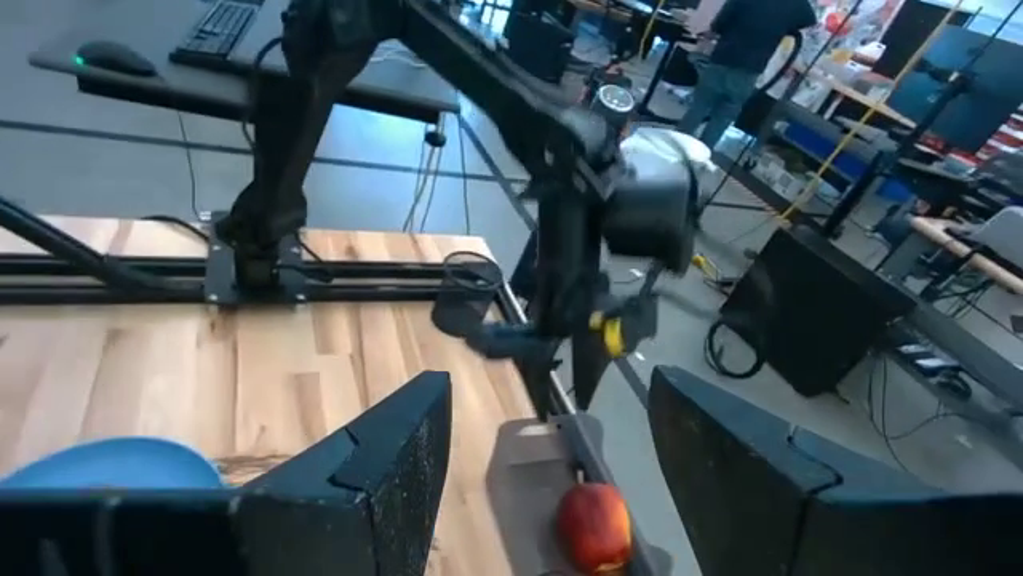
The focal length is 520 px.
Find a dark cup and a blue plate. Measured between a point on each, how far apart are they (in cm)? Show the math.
Dark cup: pixel (470, 285), depth: about 78.1 cm
Blue plate: pixel (115, 463), depth: about 47.3 cm
Difference across the image: about 34.8 cm
Depth difference = 78.1 - 47.3 = 30.8 cm
Total distance = sqrt(difference across the image^2 + depth difference^2) = sqrt(34.8^2 + 30.8^2) = 46.5 cm
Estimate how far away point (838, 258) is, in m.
2.26
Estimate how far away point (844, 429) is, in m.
2.30
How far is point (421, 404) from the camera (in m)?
0.09
